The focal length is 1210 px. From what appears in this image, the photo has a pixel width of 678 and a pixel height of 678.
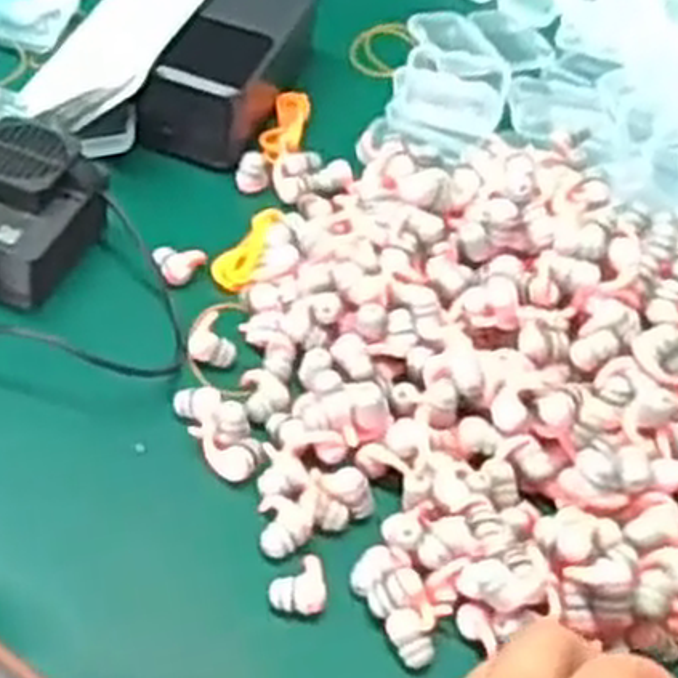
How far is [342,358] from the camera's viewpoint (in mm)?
503

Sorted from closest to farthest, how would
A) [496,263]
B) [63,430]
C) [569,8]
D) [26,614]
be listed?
[26,614]
[63,430]
[496,263]
[569,8]

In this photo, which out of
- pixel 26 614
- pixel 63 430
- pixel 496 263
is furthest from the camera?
pixel 496 263

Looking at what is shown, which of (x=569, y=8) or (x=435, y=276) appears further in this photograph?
(x=569, y=8)

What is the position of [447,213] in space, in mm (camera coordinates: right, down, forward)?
(47, -54, 530)

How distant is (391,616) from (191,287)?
0.18m

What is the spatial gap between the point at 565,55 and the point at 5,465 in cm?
42.3

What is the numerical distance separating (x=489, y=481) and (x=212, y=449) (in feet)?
0.35

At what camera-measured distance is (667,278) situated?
51.9cm

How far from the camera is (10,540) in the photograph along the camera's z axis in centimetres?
43.8

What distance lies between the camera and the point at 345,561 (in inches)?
17.86

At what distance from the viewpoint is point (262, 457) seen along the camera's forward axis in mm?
466

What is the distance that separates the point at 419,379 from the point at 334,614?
11.0cm

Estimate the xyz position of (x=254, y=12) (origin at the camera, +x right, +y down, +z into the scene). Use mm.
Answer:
(-44, -168, 616)

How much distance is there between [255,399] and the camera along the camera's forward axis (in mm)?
489

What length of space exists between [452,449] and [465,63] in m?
0.27

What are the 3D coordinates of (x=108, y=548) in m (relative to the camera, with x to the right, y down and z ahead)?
(-0.086, 0.078, 0.443)

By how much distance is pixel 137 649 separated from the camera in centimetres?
41.7

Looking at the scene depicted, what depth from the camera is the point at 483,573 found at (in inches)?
16.87

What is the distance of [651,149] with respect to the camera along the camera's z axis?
2.033 feet

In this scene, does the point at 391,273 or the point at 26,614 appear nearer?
the point at 26,614
